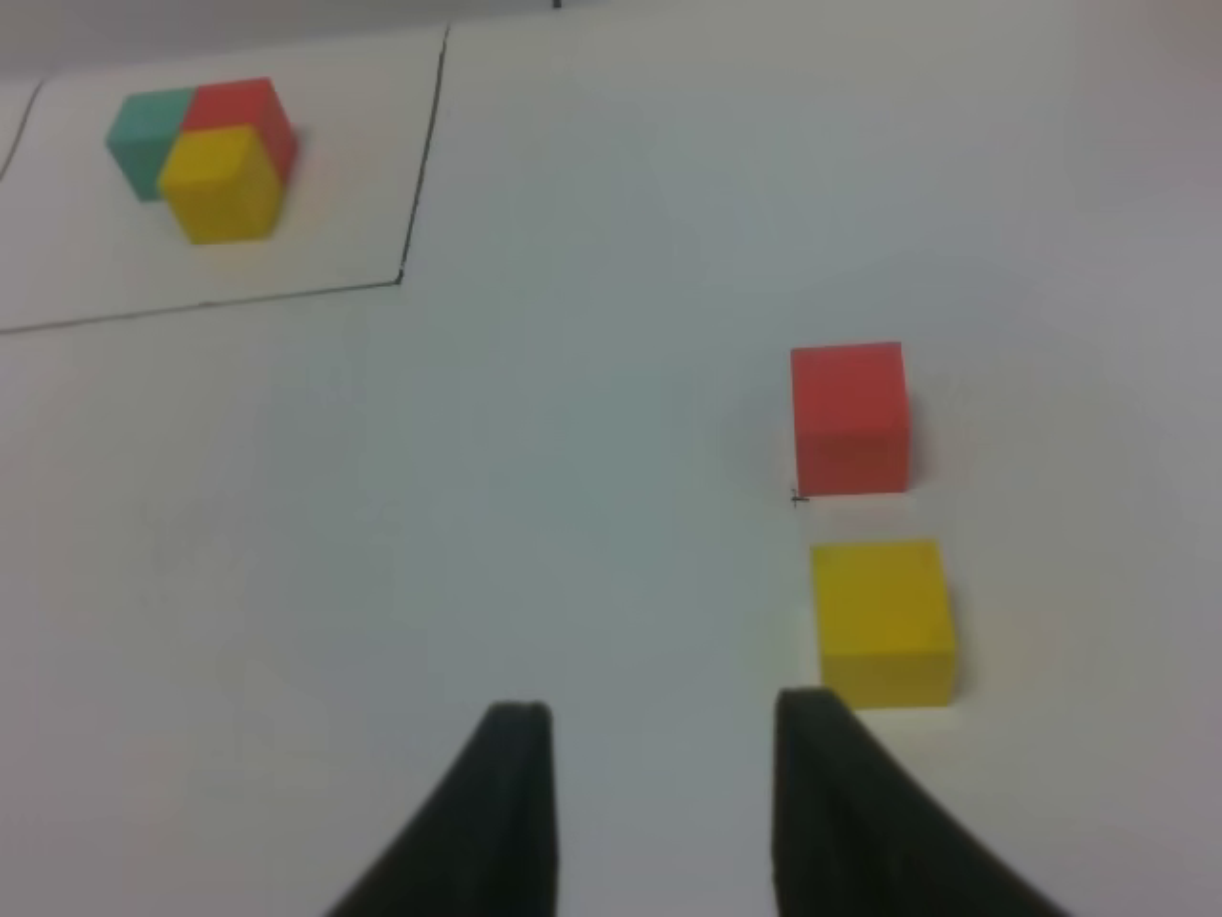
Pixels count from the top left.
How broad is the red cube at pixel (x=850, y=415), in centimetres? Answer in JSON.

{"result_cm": 3.9}

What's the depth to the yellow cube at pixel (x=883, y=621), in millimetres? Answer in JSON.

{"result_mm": 359}

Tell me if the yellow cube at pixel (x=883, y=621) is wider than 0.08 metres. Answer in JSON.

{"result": false}

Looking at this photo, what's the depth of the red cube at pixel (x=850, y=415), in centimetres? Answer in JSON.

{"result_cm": 40.8}

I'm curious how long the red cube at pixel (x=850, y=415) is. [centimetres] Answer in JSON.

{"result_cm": 5.5}

